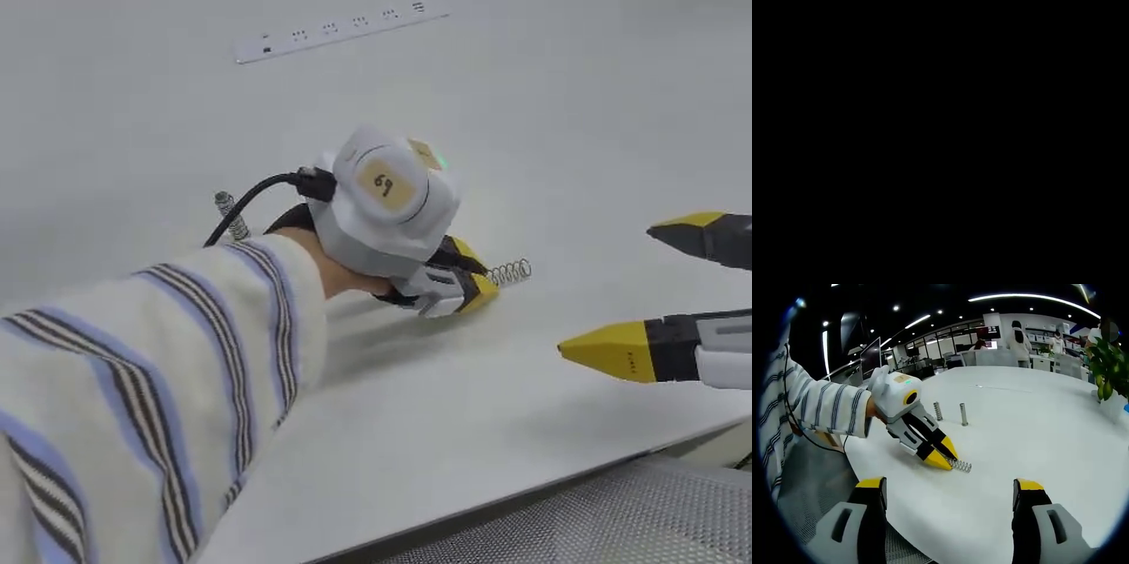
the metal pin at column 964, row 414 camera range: 29.9 centimetres
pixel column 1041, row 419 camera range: 26.5 centimetres
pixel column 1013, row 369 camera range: 82.4 centimetres
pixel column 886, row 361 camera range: 508.6 centimetres
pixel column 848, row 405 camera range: 18.6 centimetres
